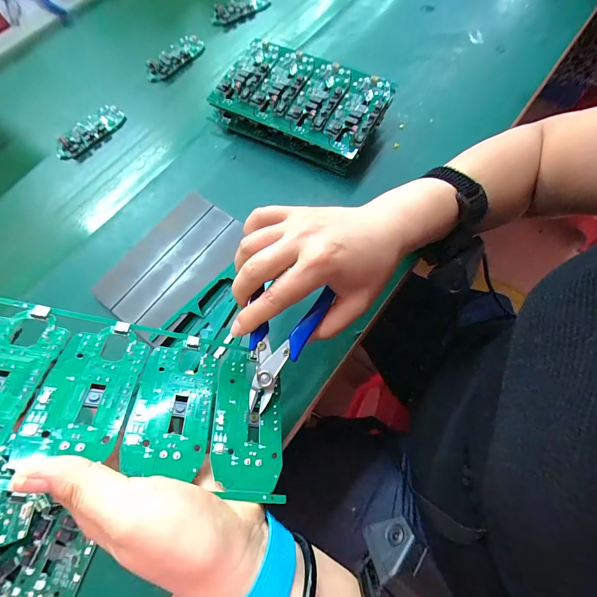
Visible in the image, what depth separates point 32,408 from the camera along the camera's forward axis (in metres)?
0.17

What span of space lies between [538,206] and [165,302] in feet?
1.20

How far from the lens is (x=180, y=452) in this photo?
7.46 inches

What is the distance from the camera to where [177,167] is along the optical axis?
0.40 meters

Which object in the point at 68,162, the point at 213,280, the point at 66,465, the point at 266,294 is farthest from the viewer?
the point at 68,162

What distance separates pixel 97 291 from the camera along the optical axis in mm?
327

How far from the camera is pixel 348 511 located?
0.39 meters

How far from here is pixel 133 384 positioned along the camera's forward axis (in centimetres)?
20.6

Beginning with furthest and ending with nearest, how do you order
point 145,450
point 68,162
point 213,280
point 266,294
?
1. point 68,162
2. point 213,280
3. point 266,294
4. point 145,450

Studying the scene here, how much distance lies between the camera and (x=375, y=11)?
48.4 centimetres

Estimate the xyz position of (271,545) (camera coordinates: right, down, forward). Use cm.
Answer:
(-1.4, 13.0, 17.3)

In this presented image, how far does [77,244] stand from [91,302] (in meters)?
0.09

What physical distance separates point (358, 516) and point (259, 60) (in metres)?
0.55

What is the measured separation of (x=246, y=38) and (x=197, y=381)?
539mm

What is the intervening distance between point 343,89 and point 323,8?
253mm

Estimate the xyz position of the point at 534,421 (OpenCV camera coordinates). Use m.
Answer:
(0.165, 0.086, 0.231)

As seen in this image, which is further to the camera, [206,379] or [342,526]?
[342,526]

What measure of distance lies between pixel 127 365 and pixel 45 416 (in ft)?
0.16

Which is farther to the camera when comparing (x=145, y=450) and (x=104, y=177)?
(x=104, y=177)

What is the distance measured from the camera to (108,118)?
0.43 metres

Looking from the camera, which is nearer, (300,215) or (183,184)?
(300,215)

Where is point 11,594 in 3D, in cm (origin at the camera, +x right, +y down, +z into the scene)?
(-20.9, 21.6, 24.2)

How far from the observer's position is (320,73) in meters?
0.38
